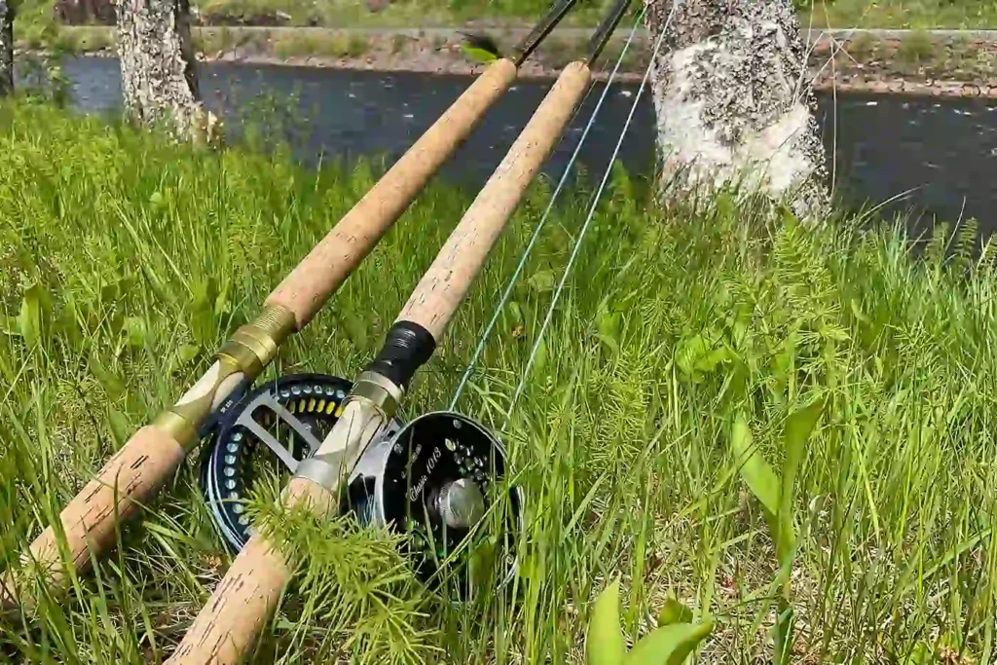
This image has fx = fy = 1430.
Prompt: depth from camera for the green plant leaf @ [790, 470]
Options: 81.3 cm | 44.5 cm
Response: 81.3 cm

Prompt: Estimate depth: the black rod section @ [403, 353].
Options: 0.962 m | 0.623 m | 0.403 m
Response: 0.962 m

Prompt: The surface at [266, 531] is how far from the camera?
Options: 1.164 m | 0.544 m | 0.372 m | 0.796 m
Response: 0.796 m

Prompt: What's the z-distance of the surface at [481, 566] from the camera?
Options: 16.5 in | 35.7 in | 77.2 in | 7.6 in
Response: 35.7 in

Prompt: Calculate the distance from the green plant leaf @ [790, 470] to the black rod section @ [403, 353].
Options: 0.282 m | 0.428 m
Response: 0.282 m

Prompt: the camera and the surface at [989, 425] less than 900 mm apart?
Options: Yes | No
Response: No

